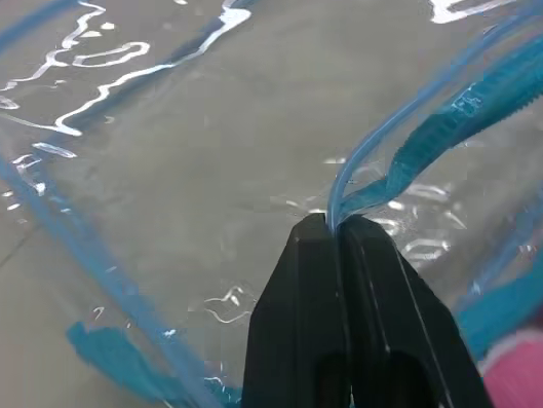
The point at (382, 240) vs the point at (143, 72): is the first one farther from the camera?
Nope.

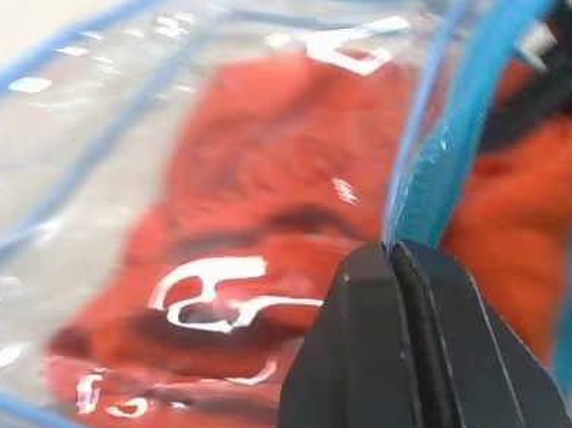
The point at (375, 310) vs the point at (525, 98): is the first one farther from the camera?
Nope.

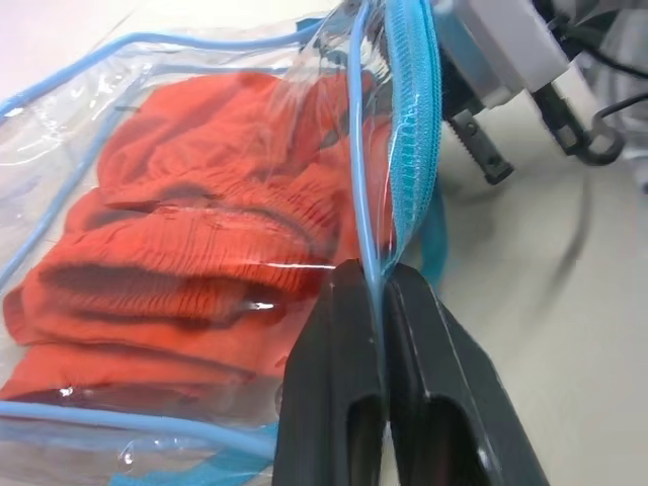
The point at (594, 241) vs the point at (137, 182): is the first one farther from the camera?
Yep.

